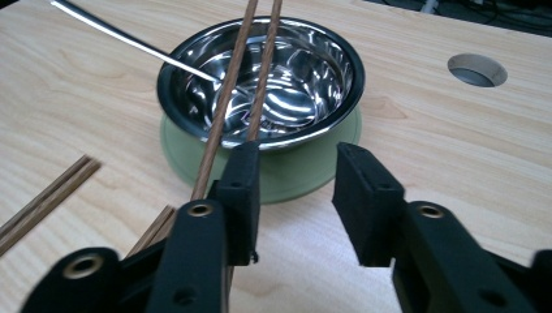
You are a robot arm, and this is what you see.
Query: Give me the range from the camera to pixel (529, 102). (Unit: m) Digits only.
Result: 0.233
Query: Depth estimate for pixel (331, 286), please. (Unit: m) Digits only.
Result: 0.157
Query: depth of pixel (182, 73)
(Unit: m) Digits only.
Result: 0.201
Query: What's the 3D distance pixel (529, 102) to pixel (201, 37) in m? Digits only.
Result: 0.272
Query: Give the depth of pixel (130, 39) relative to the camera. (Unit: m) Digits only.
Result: 0.187
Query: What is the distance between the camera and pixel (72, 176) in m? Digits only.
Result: 0.200
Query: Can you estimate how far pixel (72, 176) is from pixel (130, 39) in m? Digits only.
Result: 0.105
